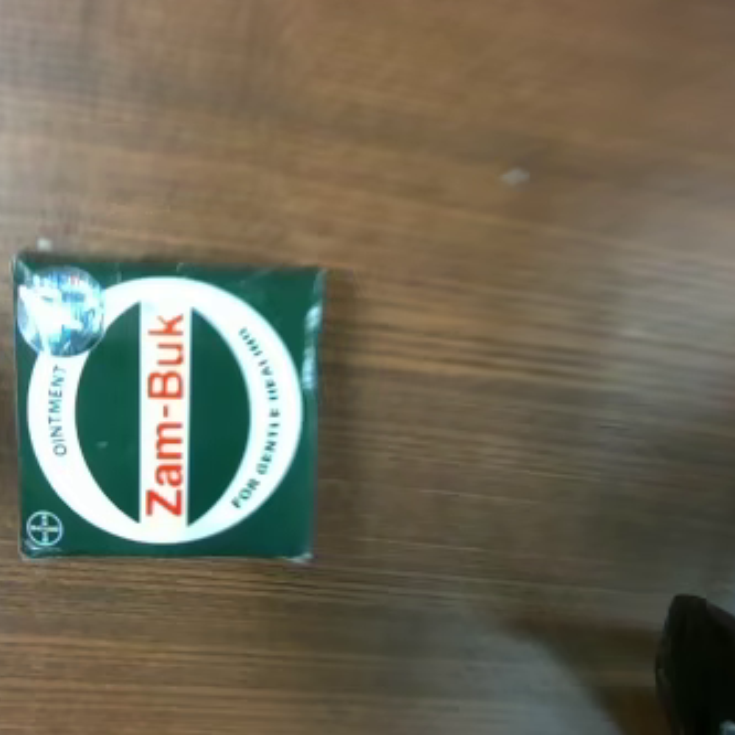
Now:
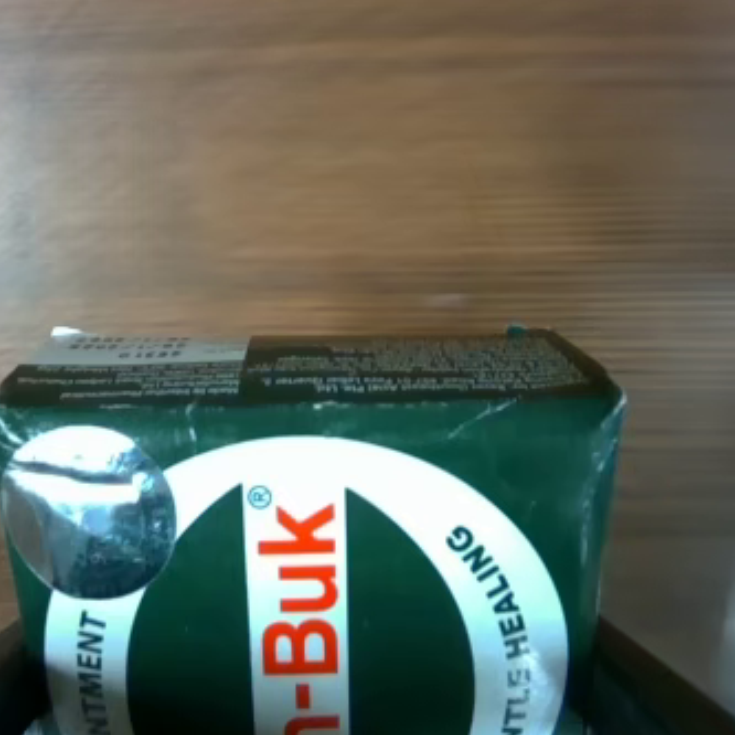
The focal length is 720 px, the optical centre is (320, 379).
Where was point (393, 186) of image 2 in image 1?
[485, 48]
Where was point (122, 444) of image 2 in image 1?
moved
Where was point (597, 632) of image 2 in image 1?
on the gripper
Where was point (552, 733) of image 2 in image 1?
moved
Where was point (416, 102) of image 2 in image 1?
out of view
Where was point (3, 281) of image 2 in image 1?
[58, 71]
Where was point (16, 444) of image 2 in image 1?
moved
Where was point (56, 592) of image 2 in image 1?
moved
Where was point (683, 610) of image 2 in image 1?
[691, 539]
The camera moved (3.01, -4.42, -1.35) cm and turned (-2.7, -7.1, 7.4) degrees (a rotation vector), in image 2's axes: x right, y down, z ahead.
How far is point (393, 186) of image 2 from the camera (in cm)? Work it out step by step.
Match in image 1: (485, 48)
Lens distortion: small
Corrected for the turn = (485, 48) rotated by (2.7, 7.1, -7.4) degrees = (538, -32)
Shift in y = -32 - 186 = -218 px
Pixels from centre = -32 - 379 = -411 px
Depth = (focal length · move down - pixels from centre · move ahead) / shift = (720 · (-4.42) - (-411) · (-1.35)) / (-218) = (-3182.4 - 554.85) / (-218) = -3737.25 / (-218) = 17.1 cm
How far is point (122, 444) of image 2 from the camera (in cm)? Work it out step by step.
Match in image 1: it moved, so can't triangulate
Depth ≈ 6.8 cm
